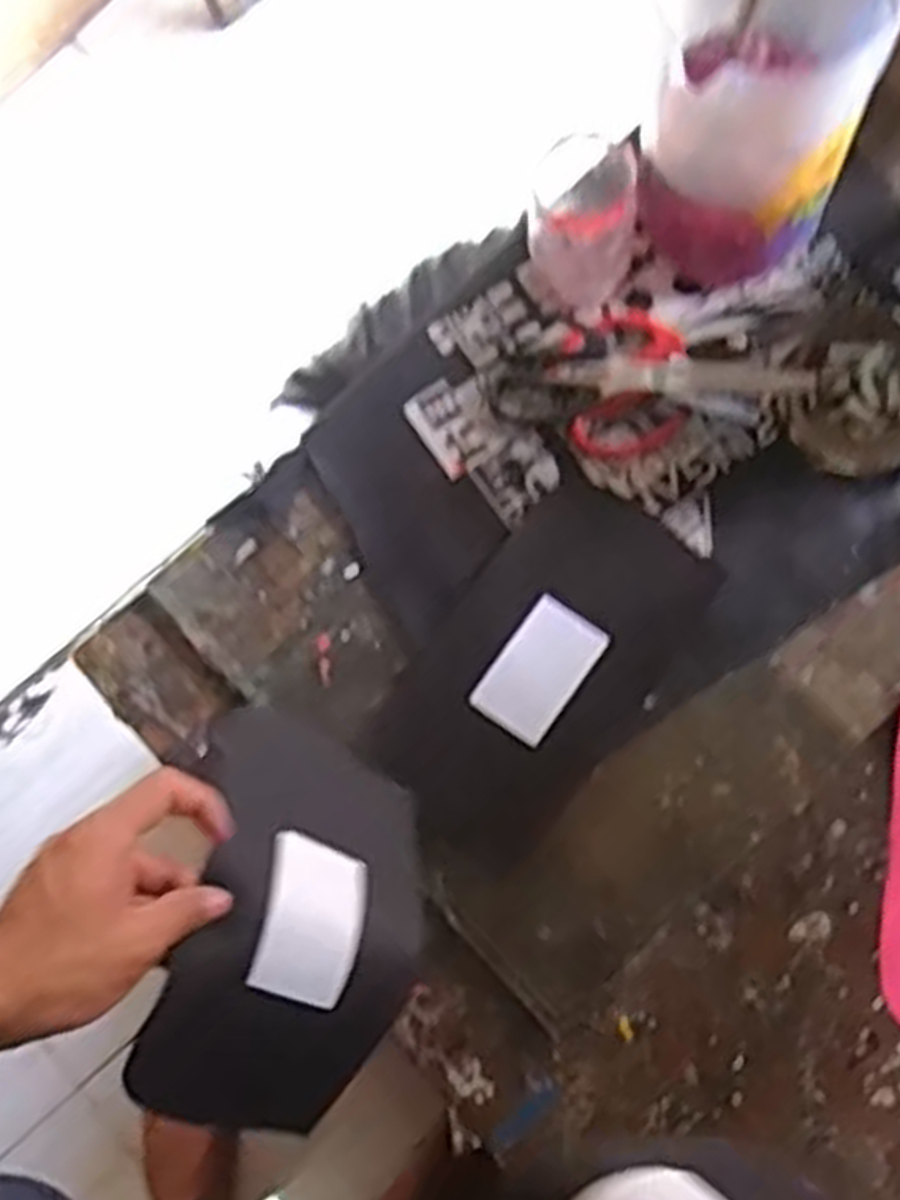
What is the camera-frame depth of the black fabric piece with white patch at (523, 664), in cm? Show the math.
Opposite edges: (665, 527), (422, 838)
Real size parallel to the image plane ≈ 24.5 cm
Apparent size = √((665 - 422)² + (838 - 527)²) = 395 px
Focal length ≈ 1220 px
Distance from the camera = focal length × real size / apparent size = 1220 × 24.5 / 395 = 75.7 cm
